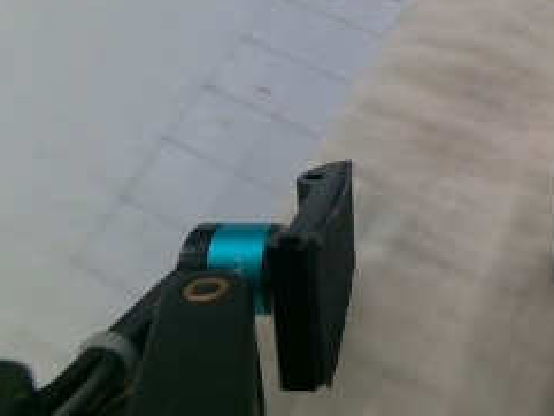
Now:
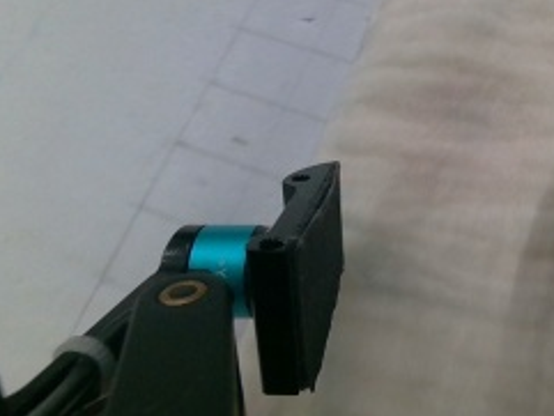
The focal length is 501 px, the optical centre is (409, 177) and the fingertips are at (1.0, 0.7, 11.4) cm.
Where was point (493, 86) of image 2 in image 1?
[513, 77]
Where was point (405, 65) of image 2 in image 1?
[438, 45]
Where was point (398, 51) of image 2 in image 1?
[433, 32]
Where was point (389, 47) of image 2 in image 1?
[425, 26]
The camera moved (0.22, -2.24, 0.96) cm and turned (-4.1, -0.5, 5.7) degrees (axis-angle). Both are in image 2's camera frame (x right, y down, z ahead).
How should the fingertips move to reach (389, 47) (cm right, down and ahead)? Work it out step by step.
Same point in image 1: (425, 26)
Lens distortion: small
Without the rotation = (425, 26) rotated by (4.1, 0.5, -5.7) degrees = (413, -15)
Shift in y = -15 - 47 = -62 px
Pixels from centre = -15 - 177 = -192 px
Depth = (focal length × move down - pixels from centre × move ahead) / shift = (501 × (-2.24) - (-192) × 0.96) / (-62) = (-1122.24 - (-184.32)) / (-62) = -937.92 / (-62) = 15.1 cm
Right of the camera = (x - centre x) × depth / focal length = (389 - 409) × 15.1 / 501 = -0.6 cm
Down from the camera = (y - centre y) × depth / focal length = (47 - 177) × 15.1 / 501 = -3.9 cm
From the fingertips = (right, down, depth) - fingertips = (-0.6, -3.9, 15.1) - (1.0, 0.7, 11.4) = (-1.6, -4.6, 3.7) cm
Is that point where the fingertips would close? no
